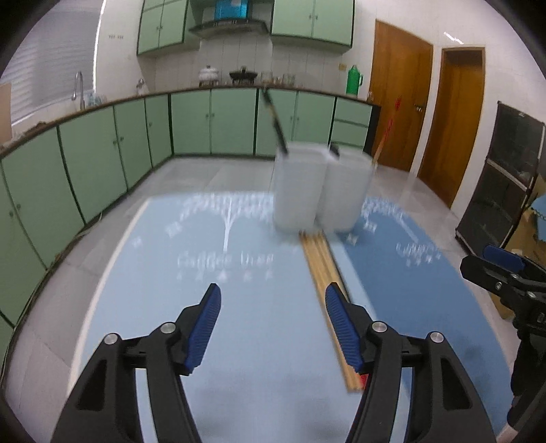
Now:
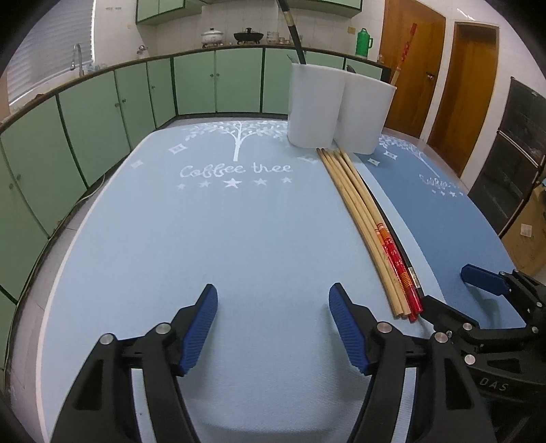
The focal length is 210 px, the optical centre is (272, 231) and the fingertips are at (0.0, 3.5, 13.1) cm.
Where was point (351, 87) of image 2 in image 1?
[332, 172]
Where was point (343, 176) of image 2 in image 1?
[320, 265]
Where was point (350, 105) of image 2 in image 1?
[331, 187]
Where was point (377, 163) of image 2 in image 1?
[356, 239]
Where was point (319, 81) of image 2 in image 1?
[300, 173]
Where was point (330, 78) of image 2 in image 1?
[311, 169]
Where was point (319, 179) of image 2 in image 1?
[298, 269]
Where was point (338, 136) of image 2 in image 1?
[320, 212]
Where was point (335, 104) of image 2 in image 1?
[316, 191]
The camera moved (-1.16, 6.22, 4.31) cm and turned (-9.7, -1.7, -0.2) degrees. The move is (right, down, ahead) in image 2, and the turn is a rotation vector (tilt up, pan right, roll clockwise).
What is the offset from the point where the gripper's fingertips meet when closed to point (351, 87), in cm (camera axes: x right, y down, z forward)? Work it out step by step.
Same point in image 1: (332, 172)
Lens distortion: too large to triangulate
Depth ≈ 20.9 cm
Right of the camera ≈ 10.2 cm
Down from the camera ≈ -18.6 cm
Offset = (right, down, depth) - fingertips = (10.2, -18.6, 20.9) - (0.0, 3.5, 13.1) = (10.2, -22.1, 7.8) cm
Would closing now pinch that exact spot? no
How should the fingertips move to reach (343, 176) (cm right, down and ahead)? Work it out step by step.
Same point in image 1: (320, 265)
Lens distortion: too large to triangulate
Depth ≈ 22.6 cm
Right of the camera ≈ 8.1 cm
Down from the camera ≈ -6.3 cm
Offset = (right, down, depth) - fingertips = (8.1, -6.3, 22.6) - (0.0, 3.5, 13.1) = (8.1, -9.8, 9.5) cm
Would closing now pinch that exact spot? no
